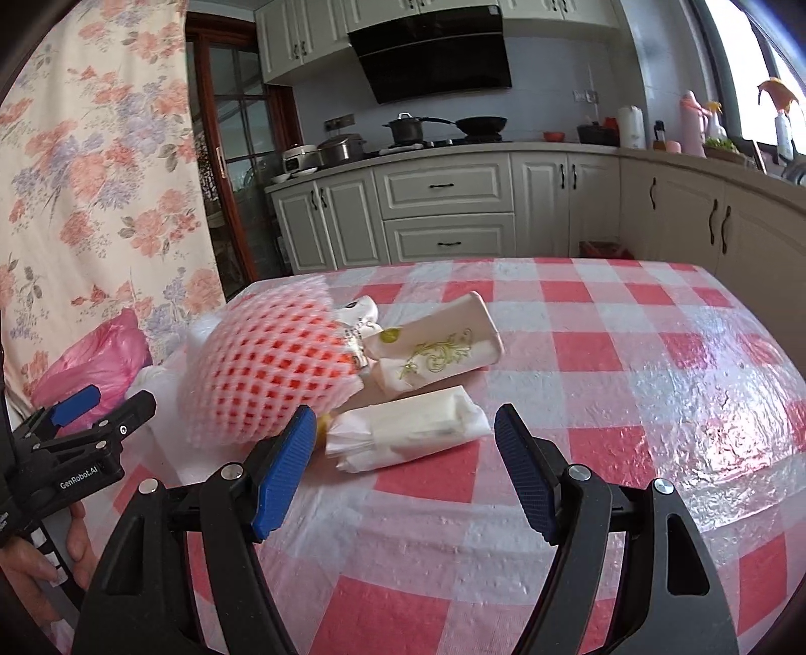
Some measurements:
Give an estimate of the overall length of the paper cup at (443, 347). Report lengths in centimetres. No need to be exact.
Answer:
approximately 9 cm
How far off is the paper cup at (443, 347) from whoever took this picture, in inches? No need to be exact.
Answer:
approximately 8 in
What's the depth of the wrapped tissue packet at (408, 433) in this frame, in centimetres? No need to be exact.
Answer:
approximately 17 cm
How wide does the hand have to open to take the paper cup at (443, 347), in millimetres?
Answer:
approximately 45 mm
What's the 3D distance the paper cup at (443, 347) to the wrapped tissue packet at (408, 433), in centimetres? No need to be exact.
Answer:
approximately 7 cm
